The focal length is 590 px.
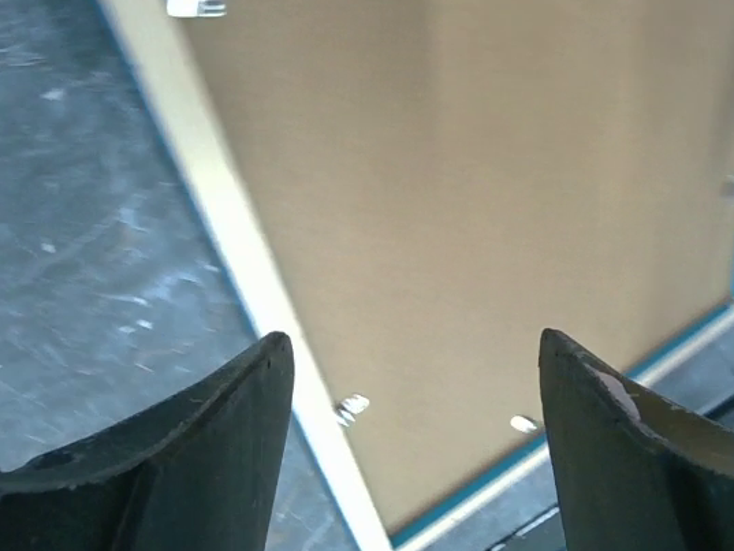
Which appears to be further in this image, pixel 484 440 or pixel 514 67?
pixel 484 440

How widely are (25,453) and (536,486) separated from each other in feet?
1.084

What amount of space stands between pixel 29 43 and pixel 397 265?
154mm

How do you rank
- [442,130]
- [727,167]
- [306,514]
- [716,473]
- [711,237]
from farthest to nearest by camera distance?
[711,237], [727,167], [306,514], [442,130], [716,473]

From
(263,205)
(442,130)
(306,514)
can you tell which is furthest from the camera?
(306,514)

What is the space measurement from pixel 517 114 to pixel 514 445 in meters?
0.221

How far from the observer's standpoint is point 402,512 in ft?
1.150

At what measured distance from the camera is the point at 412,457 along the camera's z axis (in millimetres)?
332

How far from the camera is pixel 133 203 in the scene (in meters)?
0.202

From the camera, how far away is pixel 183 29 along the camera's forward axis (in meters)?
0.184

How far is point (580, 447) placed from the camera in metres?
0.107

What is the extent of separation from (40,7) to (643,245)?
322 mm

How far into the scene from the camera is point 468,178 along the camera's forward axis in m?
0.261

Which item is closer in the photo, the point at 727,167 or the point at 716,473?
the point at 716,473

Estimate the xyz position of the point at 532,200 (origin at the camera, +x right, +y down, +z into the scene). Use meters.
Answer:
(0.082, -0.037, 0.287)

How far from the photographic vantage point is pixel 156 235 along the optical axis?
21.1 centimetres

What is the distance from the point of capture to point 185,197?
0.209m

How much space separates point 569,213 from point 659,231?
0.089 m

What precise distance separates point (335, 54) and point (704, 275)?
0.329 m

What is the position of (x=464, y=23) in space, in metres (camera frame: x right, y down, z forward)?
(0.038, -0.098, 0.226)

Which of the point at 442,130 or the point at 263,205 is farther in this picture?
the point at 442,130

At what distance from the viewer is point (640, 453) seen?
77 mm

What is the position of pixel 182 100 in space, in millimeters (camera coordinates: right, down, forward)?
(-57, -55, 190)
